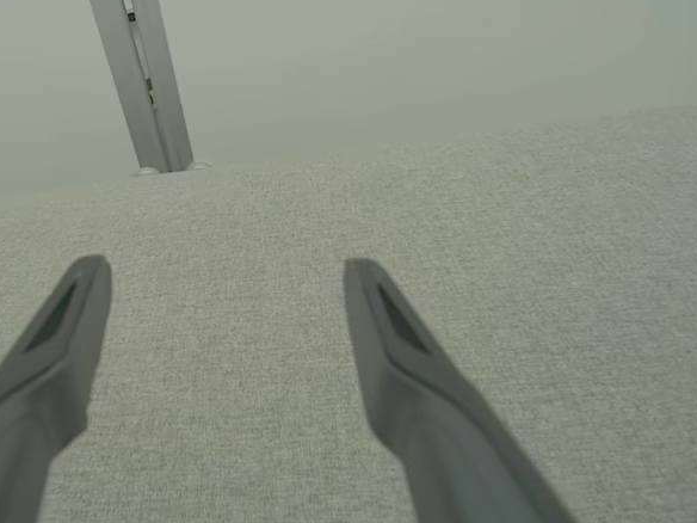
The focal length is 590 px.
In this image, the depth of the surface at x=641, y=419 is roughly 10 in.
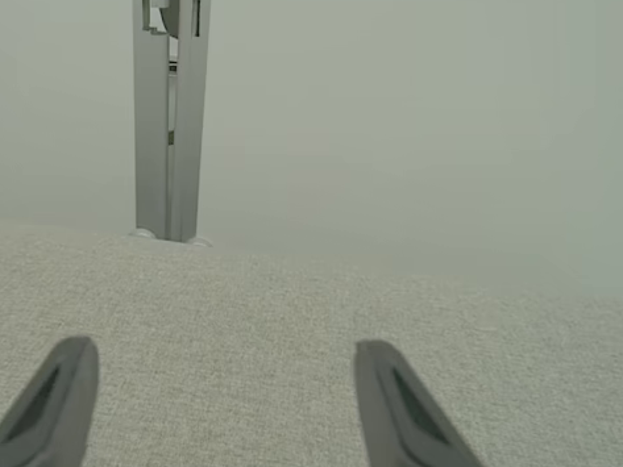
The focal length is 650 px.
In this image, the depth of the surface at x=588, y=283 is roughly 31 in.
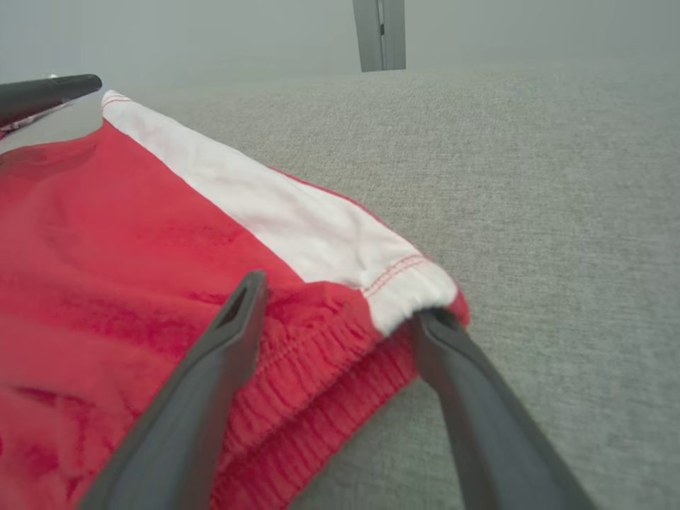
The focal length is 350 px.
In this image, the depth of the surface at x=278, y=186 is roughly 7 in.
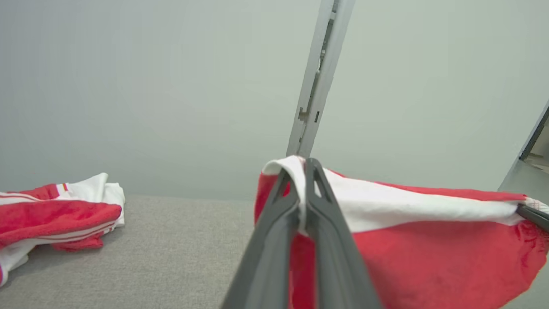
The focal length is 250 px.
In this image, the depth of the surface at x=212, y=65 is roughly 24 in.
